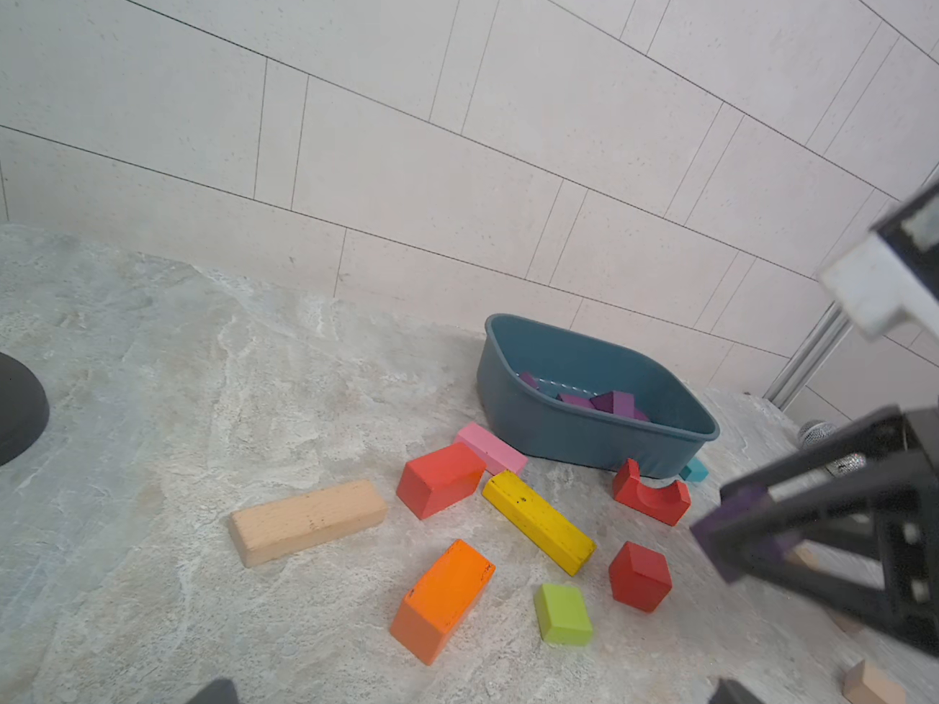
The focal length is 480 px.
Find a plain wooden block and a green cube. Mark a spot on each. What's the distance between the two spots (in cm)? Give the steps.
Plain wooden block: pixel (277, 528), depth ≈ 28.4 cm
Green cube: pixel (565, 627), depth ≈ 30.4 cm
Difference in the image plane ≈ 18.4 cm
Depth difference = 30.4 − 28.4 = 2.0 cm
Total distance = √(difference in the image plane² + depth difference²) = √(18.4² + 2.0²) = 18.5 cm
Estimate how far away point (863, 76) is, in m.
0.680
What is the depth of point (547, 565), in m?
0.364
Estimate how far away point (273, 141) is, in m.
0.515
